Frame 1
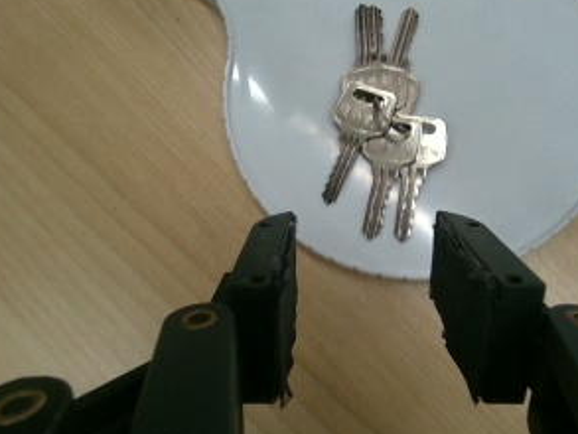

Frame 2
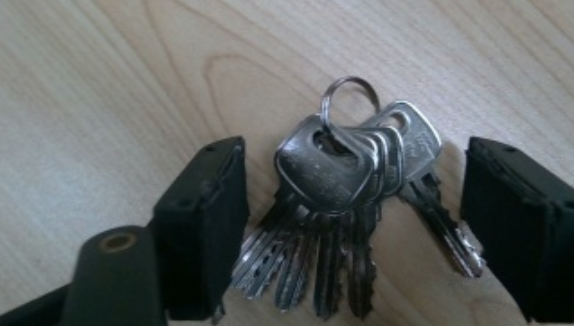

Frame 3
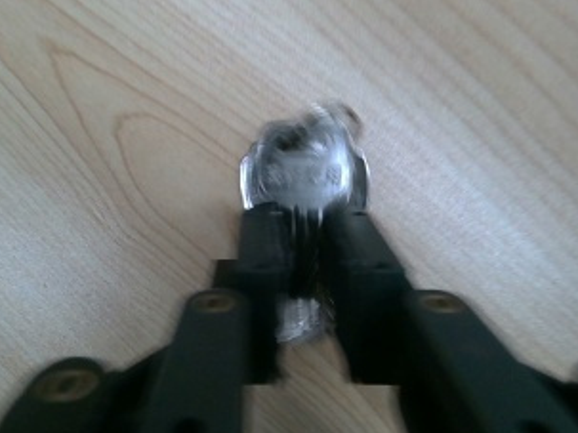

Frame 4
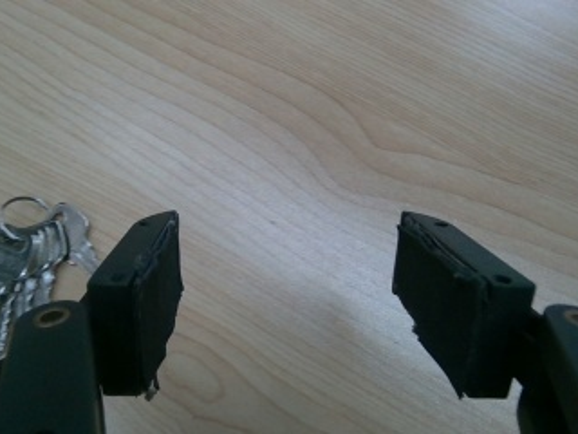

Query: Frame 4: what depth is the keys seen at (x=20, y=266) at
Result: Measured from the camera, the keys seen at (x=20, y=266) is 14.6 centimeters away.
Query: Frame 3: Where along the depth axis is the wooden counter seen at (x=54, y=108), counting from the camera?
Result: The camera sees the wooden counter seen at (x=54, y=108) at a depth of 11.5 centimeters.
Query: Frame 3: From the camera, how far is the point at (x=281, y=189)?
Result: The point at (x=281, y=189) is at a depth of 9.4 centimeters.
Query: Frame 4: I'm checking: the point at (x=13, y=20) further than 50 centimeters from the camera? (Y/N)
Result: N
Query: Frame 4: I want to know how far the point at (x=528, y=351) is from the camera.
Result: The point at (x=528, y=351) is at a depth of 6.9 centimeters.
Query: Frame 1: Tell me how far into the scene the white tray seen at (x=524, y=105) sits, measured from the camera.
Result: The camera sees the white tray seen at (x=524, y=105) at a depth of 17.1 centimeters.
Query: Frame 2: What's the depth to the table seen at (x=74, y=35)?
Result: The estimated depth of the table seen at (x=74, y=35) from the camera is 11.5 centimeters.
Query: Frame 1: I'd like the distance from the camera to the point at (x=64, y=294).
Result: From the lens, the point at (x=64, y=294) is about 20.9 centimeters away.
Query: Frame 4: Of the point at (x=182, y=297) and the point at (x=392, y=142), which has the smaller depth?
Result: The nearer to the camera, of the point at (x=182, y=297) and the point at (x=392, y=142), is the point at (x=182, y=297).
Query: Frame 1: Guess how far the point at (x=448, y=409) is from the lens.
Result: The point at (x=448, y=409) has a depth from the camera of 16.6 centimeters.
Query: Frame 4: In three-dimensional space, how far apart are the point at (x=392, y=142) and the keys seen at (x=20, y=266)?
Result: In the real scene, the point at (x=392, y=142) and the keys seen at (x=20, y=266) are separated by 16.2 centimeters, point to point.
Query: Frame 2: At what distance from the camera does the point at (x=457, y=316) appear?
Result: The point at (x=457, y=316) is at a depth of 10.6 centimeters.
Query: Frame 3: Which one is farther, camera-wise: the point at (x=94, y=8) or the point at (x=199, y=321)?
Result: As for the point at (x=94, y=8) and the point at (x=199, y=321), the farther away is the point at (x=94, y=8).
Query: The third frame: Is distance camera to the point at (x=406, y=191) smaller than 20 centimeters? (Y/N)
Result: Y
